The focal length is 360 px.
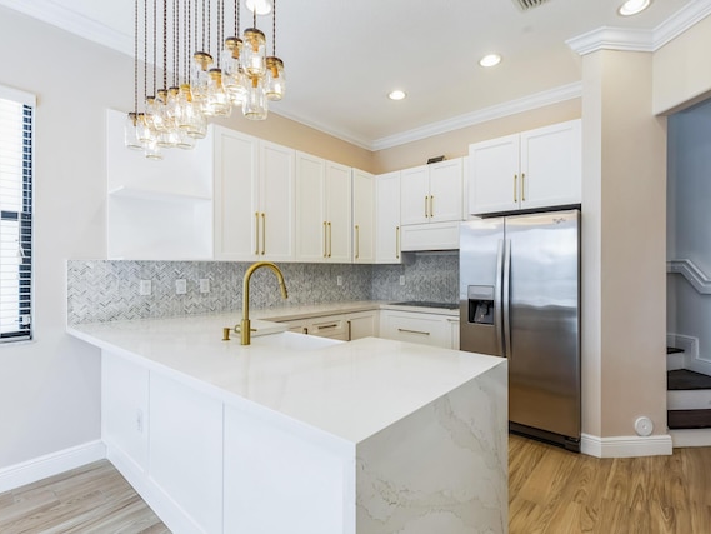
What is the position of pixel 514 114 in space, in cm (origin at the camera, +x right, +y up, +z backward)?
(154, 148, -345)

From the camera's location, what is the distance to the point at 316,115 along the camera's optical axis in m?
3.83

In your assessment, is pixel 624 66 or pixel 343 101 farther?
pixel 343 101

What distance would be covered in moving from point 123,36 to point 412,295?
11.1 feet

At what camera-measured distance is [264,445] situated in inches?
46.1

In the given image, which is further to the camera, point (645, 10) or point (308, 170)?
point (308, 170)

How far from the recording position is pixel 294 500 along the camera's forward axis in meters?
1.07

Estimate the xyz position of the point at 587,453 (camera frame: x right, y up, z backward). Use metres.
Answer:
(1.60, -1.28, -2.42)

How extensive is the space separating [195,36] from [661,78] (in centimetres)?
309

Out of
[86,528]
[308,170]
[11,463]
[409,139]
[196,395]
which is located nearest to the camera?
[196,395]

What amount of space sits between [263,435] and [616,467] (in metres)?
2.38

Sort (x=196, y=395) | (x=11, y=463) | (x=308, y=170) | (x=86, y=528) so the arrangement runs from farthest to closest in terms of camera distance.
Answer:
1. (x=308, y=170)
2. (x=11, y=463)
3. (x=86, y=528)
4. (x=196, y=395)

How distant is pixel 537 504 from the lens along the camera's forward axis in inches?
76.3

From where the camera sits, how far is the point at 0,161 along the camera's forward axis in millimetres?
2174

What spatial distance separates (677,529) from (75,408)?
3.48 metres

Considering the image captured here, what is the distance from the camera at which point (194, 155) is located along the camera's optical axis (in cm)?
288

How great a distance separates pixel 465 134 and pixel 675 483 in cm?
329

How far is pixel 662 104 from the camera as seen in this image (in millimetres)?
2327

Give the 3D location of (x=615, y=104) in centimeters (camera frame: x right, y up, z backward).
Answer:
(179, 112, -241)

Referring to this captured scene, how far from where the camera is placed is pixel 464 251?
296cm

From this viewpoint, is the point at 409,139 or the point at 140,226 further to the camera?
the point at 409,139

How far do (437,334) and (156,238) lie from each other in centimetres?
248

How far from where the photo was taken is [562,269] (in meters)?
2.45
